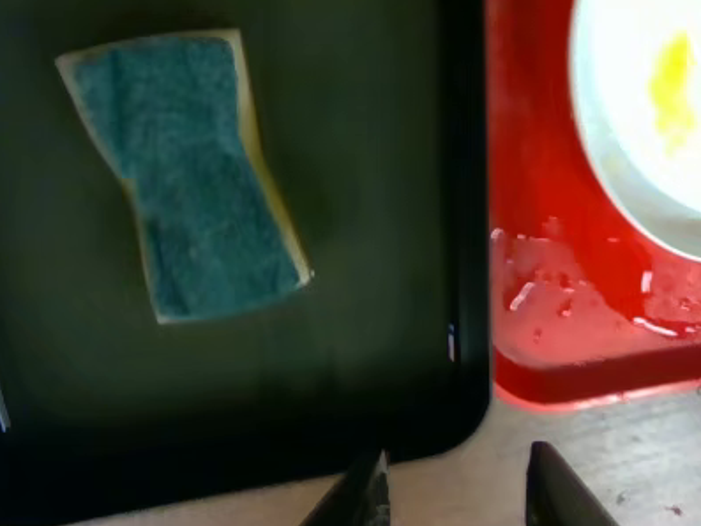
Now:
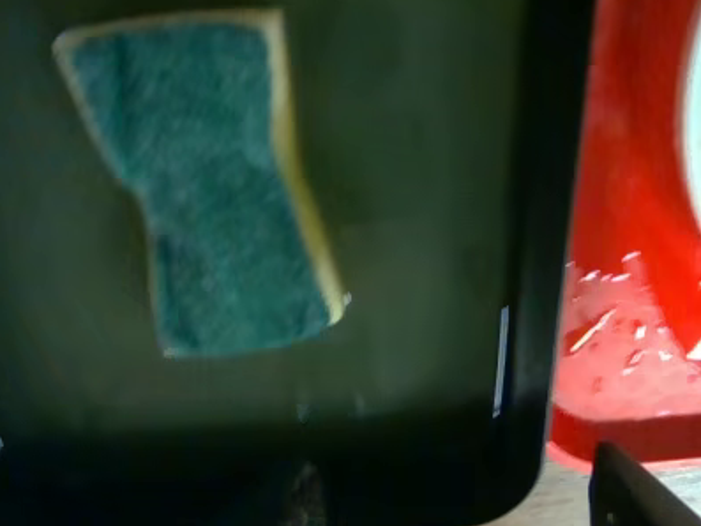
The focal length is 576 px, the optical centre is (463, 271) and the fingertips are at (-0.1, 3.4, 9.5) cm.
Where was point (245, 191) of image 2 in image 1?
[221, 174]
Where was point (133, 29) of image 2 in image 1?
[122, 45]
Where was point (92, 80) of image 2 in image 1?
[91, 87]
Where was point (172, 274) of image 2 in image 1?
[162, 251]
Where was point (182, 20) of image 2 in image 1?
[162, 37]
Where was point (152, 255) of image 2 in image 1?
[143, 237]
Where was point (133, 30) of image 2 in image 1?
[122, 46]
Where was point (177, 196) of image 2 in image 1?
[165, 180]
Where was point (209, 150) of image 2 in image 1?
[190, 140]
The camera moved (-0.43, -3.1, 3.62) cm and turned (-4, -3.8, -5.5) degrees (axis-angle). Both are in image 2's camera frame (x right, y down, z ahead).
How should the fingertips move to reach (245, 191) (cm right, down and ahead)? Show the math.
In image 1: (221, 174)
Lens distortion: small
Corrected for the turn = (221, 174) rotated by (4, 3.8, 5.5) degrees = (274, 114)
Shift in y = 114 - 191 = -77 px
Pixels from centre = 114 - 271 = -157 px
Depth = (focal length · move down - pixels from centre · move ahead) / shift = (576 · (-3.1) - (-157) · 3.62) / (-77) = (-1785.6 - (-568.34)) / (-77) = -1217.26 / (-77) = 15.8 cm
Right of the camera = (x - centre x) · depth / focal length = (245 - 463) · 15.8 / 576 = -6.0 cm
Down from the camera = (y - centre y) · depth / focal length = (191 - 271) · 15.8 / 576 = -2.2 cm
Offset = (right, down, depth) - fingertips = (-6.0, -2.2, 15.8) - (-0.1, 3.4, 9.5) = (-5.9, -5.6, 6.3) cm
Between the fingers? no
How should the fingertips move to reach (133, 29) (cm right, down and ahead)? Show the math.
In image 1: (122, 45)
Lens distortion: small
Corrected for the turn = (122, 45) rotated by (4, 3.8, 5.5) degrees = (187, -24)
Shift in x = 187 - 133 = 54 px
Pixels from centre = 187 - 463 = -276 px
Depth = (focal length · move right - pixels from centre · move ahead) / shift = (576 · (-0.43) - (-276) · 3.62) / 54 = (-247.68 - (-999.12)) / 54 = 751.44 / 54 = 13.9 cm
Right of the camera = (x - centre x) · depth / focal length = (133 - 463) · 13.9 / 576 = -8.0 cm
Down from the camera = (y - centre y) · depth / focal length = (29 - 271) · 13.9 / 576 = -5.8 cm
Offset = (right, down, depth) - fingertips = (-8.0, -5.8, 13.9) - (-0.1, 3.4, 9.5) = (-7.9, -9.2, 4.4) cm
Between the fingers? no
